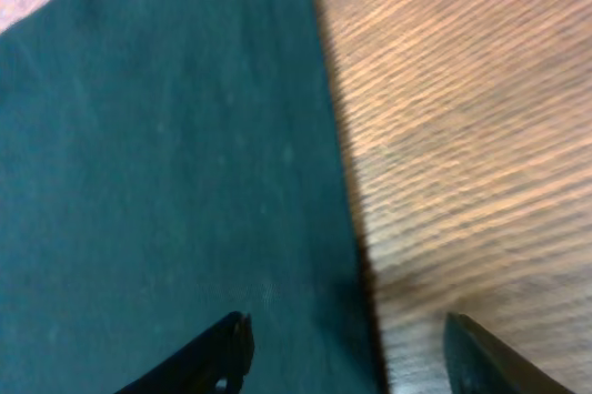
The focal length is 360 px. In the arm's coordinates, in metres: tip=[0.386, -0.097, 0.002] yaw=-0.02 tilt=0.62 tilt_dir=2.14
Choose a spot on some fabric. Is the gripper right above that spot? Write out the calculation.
Fabric: pixel (172, 216)
Where the gripper would land: (366, 317)
Gap right in the image ~ -0.090 m
Gap up in the image ~ 0.031 m
Image right, in the arm's axes = (cos(yaw), sin(yaw)) = (cos(-0.02), sin(-0.02)) = (1.000, -0.020)
Image up, in the arm's axes = (-sin(yaw), cos(yaw)) = (0.020, 1.000)
Move = gap right * image right + gap up * image up = -0.090 * (1.000, -0.020) + 0.031 * (0.020, 1.000) = (-0.089, 0.033) m
Goal = tip + move = (0.386, -0.097) + (-0.089, 0.033) = (0.297, -0.064) m
Distance to move = sqrt((-0.089)**2 + 0.033**2) = 0.095 m
Lined up (within 0.02 m)? 0.095 >= 0.02, so no
